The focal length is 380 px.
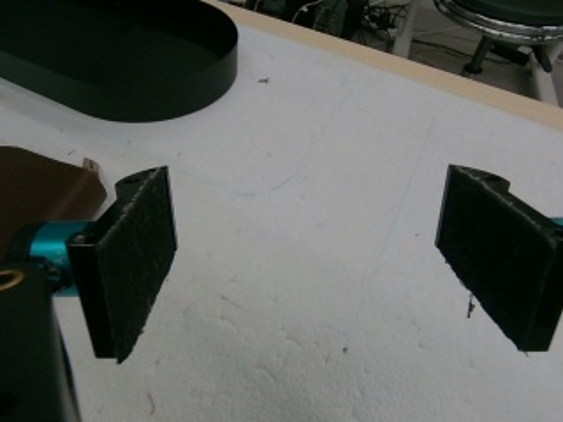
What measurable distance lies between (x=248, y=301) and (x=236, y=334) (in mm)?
18

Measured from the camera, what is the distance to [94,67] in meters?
0.32

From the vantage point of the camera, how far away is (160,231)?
0.10 meters

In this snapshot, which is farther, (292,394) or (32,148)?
(32,148)

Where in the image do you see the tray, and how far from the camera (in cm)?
[168,94], 26.6 cm

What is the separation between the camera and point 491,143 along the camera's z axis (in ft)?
0.98

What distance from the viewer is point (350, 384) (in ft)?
0.57

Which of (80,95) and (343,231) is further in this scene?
(80,95)

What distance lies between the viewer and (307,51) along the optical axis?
14.46 inches

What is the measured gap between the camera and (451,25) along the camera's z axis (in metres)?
1.86

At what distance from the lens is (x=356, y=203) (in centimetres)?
24.6

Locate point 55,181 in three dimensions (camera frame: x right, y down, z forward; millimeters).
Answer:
(-120, -15, 199)

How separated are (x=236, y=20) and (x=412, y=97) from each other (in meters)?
0.21

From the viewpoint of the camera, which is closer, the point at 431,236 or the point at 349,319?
the point at 349,319

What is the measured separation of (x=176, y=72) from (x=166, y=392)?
0.26 metres

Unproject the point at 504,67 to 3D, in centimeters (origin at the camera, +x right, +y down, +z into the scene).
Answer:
(94.1, -60.7, 162.2)

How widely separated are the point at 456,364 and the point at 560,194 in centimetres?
16.2

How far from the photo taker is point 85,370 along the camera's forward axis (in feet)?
0.55
